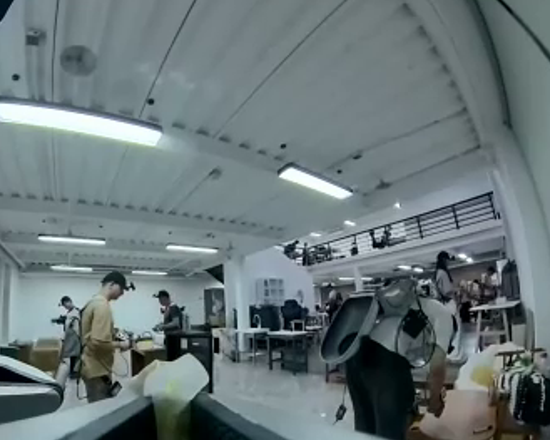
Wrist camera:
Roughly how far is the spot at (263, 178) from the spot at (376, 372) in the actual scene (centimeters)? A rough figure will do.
263
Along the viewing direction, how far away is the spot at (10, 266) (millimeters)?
3173
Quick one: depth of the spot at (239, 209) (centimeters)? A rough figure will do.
425
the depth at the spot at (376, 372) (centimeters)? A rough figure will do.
126
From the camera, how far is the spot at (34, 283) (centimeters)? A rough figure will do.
340
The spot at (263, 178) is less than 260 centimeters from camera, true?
No.
